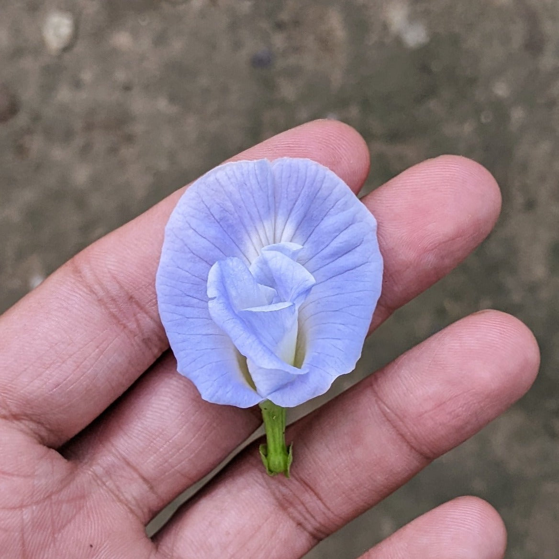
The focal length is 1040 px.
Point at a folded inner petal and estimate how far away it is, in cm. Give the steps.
Position in the image: (252, 316)
Endpoints: (214, 264), (296, 374)
Size in pixels = sqrt((296 - 214)^2 + (374 - 264)^2) = 137 px
Real size: about 2.2 cm
Distance from the camera = focal length * real size / size in pixels = 1040 * 2.2 / 137 = 16.7 cm
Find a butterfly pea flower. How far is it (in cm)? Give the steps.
Position in the image: (268, 288)
Endpoints: (268, 471), (276, 160)
Size in pixels = sqrt((276 - 268)^2 + (471 - 160)^2) = 311 px
Real size: about 5.2 cm
Distance from the camera = focal length * real size / size in pixels = 1040 * 5.2 / 311 = 17.4 cm
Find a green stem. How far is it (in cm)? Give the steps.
Position in the image: (275, 440)
Endpoints: (268, 399), (279, 473)
Size in pixels = sqrt((279 - 268)^2 + (473 - 399)^2) = 75 px
Real size: about 1.3 cm
Distance from the camera = focal length * real size / size in pixels = 1040 * 1.3 / 75 = 18.0 cm
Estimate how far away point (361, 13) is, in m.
0.25
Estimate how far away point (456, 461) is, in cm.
24.0
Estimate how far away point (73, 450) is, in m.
0.19
